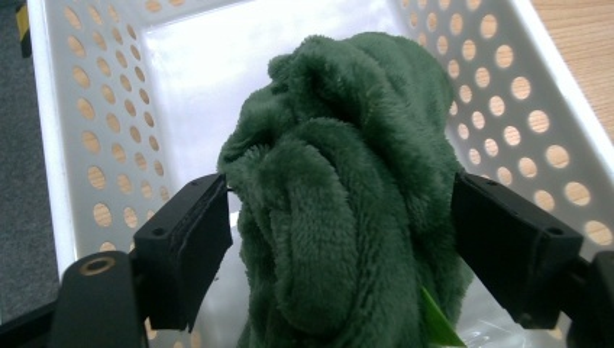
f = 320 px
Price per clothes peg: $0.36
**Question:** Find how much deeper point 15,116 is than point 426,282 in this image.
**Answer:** 75.6 centimetres, approximately.

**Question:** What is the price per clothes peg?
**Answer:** $0.36

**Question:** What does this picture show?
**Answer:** It shows a gripper's black fingers on either side of a fluffy green cloth in a white basket.

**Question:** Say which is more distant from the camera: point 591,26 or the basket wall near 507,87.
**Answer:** Point 591,26 is the farther one.

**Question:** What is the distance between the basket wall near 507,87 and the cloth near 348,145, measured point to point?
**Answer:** 8.0 centimetres

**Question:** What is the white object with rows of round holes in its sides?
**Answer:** It is a plastic basket.

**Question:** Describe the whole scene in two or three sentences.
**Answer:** A crumpled, fuzzy dark green cloth is in a white plastic basket whose sides are full of round holes. Two black gripper fingers reach in from the left and right on either side of it. A wood-look surface shows at the top right, and a dark grey surface shows along the left.

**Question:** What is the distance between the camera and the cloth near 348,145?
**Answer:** It's about 8.8 centimetres away.

